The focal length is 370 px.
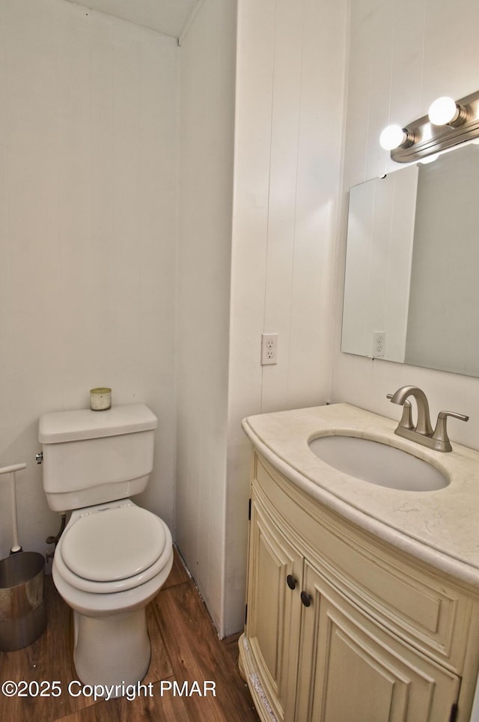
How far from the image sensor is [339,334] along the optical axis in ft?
4.89

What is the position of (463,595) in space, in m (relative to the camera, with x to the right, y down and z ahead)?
(0.33, 0.35, 0.55)

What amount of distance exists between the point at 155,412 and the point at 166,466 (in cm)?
30

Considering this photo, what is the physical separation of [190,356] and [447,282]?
3.43 feet

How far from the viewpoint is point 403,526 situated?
626mm

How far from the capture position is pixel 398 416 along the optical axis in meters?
1.25

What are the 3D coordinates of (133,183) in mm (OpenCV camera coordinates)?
(-482, -809, 1695)

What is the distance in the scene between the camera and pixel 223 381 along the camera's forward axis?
1353 mm

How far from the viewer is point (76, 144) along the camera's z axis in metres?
1.57

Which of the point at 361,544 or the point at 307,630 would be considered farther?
the point at 307,630

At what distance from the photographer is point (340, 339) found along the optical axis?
1.48 metres

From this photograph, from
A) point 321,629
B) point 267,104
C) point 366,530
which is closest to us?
point 366,530

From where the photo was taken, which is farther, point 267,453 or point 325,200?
point 325,200

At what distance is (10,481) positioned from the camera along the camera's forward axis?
1549 millimetres

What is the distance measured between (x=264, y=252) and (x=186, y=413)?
0.85 m

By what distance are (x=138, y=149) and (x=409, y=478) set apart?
1.71 m

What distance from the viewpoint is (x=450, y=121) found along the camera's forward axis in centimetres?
98

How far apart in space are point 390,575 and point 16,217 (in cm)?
173

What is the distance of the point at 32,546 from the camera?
1660mm

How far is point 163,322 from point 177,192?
62 centimetres

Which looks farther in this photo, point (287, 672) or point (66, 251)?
point (66, 251)

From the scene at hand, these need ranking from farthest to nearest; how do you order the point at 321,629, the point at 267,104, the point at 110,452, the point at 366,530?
1. the point at 110,452
2. the point at 267,104
3. the point at 321,629
4. the point at 366,530

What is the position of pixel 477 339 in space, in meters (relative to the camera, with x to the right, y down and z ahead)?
(0.64, -0.06, 1.00)
